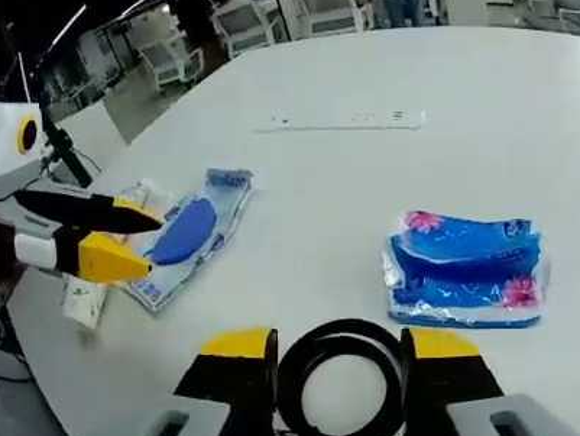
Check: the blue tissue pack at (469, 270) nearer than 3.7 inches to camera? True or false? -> False
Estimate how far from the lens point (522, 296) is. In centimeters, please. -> 18.9 centimeters
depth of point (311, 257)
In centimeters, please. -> 30.4 centimeters
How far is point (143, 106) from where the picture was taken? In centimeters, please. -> 388.6 centimeters
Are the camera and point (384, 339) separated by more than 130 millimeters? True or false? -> True
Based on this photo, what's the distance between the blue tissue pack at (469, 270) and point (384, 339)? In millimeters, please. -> 88 millimeters
